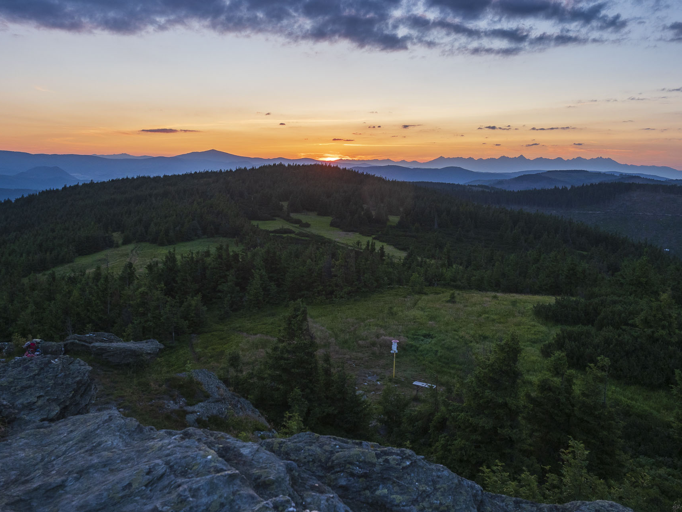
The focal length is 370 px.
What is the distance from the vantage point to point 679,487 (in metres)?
11.0

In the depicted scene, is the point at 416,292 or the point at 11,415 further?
the point at 416,292

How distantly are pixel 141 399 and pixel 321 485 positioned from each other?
36.6 ft

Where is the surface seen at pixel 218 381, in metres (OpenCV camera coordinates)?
(-5.98, 6.12, 18.10)

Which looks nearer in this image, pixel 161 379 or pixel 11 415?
pixel 11 415

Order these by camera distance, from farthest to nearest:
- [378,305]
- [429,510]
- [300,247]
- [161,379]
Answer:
[300,247] → [378,305] → [161,379] → [429,510]

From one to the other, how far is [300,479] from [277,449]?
1.14 metres

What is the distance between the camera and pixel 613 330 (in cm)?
2686

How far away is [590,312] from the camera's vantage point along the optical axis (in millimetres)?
31802

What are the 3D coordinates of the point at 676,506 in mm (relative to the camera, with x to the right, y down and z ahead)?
(8257, 6173, 9379)

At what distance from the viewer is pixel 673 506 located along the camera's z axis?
950 cm

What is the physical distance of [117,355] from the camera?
60.0ft

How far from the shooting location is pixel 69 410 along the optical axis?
10689mm

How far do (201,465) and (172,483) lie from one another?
18.6 inches

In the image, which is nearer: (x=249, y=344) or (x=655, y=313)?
(x=655, y=313)

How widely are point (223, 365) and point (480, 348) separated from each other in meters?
20.2

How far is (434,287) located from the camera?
52.3 meters

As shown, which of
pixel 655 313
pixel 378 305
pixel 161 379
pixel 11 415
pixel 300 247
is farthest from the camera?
pixel 300 247

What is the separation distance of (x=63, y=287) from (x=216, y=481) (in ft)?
172

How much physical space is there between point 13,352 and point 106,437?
16801mm

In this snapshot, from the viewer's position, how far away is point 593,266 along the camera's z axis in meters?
75.5

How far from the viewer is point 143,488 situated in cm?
545

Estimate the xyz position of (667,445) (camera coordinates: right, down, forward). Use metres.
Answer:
(13.77, 7.98, 16.04)
